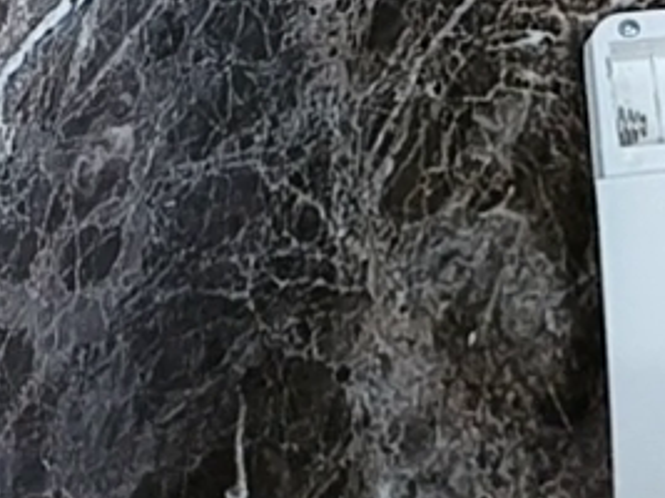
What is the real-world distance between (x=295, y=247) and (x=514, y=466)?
65mm

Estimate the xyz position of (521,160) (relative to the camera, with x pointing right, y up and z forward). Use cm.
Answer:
(3.8, 1.8, 17.0)

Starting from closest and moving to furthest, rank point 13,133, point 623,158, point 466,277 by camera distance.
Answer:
point 623,158 < point 466,277 < point 13,133

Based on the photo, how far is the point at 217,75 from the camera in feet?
0.656

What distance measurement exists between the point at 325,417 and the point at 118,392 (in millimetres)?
52

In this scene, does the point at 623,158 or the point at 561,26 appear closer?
the point at 623,158

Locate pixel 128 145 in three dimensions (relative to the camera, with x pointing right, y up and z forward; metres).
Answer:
(-0.050, 0.025, 0.205)

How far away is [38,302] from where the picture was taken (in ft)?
0.678

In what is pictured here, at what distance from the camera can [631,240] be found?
144 millimetres

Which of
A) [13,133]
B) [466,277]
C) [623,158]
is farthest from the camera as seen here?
[13,133]

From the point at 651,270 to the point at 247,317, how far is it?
0.087 m

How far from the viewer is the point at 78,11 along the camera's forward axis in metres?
0.220

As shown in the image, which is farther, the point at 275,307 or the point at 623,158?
the point at 275,307

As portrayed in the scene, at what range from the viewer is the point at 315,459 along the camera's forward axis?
0.572 ft

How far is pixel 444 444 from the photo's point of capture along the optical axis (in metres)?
0.166

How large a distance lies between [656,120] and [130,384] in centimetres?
12.8

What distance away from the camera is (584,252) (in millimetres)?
163

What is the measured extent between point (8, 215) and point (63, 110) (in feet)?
0.101

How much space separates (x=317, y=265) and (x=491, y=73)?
55 millimetres

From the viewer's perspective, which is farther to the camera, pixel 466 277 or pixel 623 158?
pixel 466 277

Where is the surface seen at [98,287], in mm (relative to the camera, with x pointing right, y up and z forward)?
(-56, -9, 201)

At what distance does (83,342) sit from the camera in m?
0.200

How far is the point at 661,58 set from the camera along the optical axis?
0.497 feet
